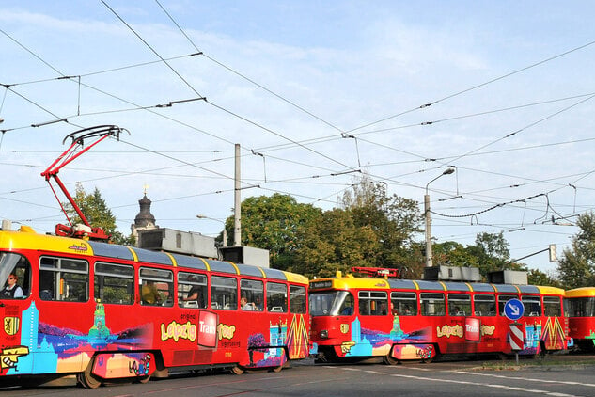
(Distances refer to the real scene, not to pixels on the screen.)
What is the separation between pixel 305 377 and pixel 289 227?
1894 inches

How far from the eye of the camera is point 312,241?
53.9 metres

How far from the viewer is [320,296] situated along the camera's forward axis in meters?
27.5

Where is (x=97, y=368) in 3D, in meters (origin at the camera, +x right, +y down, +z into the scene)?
(-3.92, 3.32, 16.54)

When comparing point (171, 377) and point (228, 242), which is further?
point (228, 242)

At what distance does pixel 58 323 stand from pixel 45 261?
118 cm

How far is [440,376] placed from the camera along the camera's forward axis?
2094cm

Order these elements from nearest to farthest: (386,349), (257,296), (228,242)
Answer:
(257,296) → (386,349) → (228,242)

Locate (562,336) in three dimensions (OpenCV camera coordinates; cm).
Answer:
(1152, 600, 3752)

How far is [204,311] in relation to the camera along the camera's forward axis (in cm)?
2005

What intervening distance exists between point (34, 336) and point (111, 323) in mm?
2149

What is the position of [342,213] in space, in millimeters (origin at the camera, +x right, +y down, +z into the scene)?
(2884, 943, 54986)

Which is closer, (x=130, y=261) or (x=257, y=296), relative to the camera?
(x=130, y=261)

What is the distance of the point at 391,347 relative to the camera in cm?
2843

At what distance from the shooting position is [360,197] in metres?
65.8

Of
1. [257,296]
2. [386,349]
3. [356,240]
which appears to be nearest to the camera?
[257,296]

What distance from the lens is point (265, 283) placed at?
23.2 metres

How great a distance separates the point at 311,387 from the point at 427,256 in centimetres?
2127

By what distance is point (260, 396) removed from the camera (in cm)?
1453

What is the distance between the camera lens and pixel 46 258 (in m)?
15.4

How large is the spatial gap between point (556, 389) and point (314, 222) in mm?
39213

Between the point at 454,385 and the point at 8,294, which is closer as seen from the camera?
the point at 8,294

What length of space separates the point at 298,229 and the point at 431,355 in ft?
118
